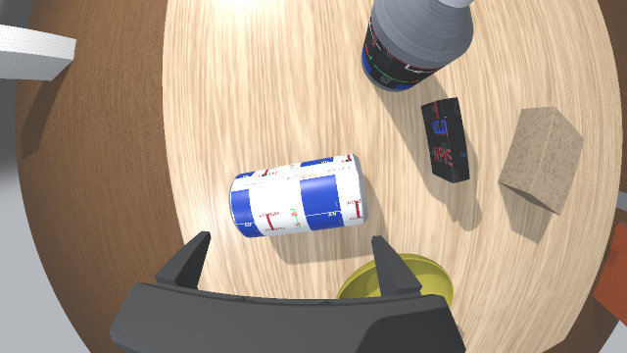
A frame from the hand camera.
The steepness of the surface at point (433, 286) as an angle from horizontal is 47 degrees.
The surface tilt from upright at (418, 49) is 34 degrees.
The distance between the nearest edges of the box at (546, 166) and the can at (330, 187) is 0.174 metres.
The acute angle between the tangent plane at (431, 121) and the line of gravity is 0 degrees.
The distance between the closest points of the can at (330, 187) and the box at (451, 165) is 0.080 metres.
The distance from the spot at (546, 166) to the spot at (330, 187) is 0.230 metres.
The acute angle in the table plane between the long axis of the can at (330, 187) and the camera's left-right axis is 11 degrees.
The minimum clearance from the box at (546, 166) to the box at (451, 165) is 0.077 metres.
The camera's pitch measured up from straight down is 12 degrees.
